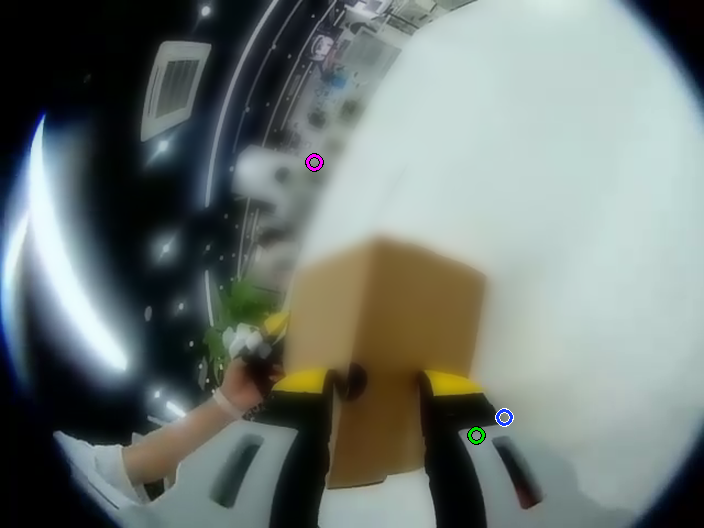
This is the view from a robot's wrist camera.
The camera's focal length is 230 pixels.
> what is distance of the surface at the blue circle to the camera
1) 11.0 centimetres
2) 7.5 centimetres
1) 11.0 centimetres
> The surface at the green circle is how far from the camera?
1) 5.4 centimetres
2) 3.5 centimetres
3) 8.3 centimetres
1) 5.4 centimetres
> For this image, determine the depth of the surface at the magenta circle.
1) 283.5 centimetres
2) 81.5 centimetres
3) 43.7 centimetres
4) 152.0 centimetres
1) 283.5 centimetres
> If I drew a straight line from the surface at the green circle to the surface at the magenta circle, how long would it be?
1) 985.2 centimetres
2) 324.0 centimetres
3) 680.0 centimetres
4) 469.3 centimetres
2) 324.0 centimetres
